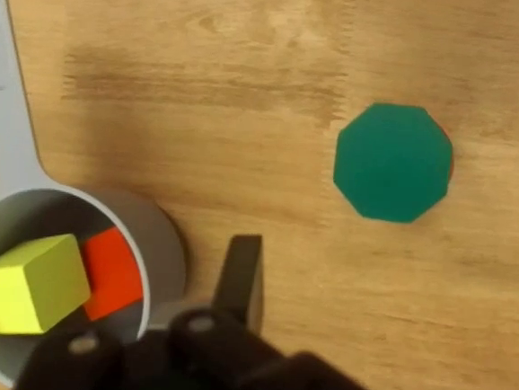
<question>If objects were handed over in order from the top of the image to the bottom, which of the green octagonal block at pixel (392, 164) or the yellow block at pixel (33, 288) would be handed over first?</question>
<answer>the green octagonal block</answer>
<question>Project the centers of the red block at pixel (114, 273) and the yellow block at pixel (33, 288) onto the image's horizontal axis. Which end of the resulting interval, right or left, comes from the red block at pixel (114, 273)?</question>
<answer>right</answer>
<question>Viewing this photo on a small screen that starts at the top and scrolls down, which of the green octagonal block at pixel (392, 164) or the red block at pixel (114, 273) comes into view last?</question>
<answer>the red block</answer>
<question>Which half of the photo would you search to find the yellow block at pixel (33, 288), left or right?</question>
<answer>left</answer>
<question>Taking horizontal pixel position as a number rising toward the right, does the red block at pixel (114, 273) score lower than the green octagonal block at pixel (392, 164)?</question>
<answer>yes</answer>
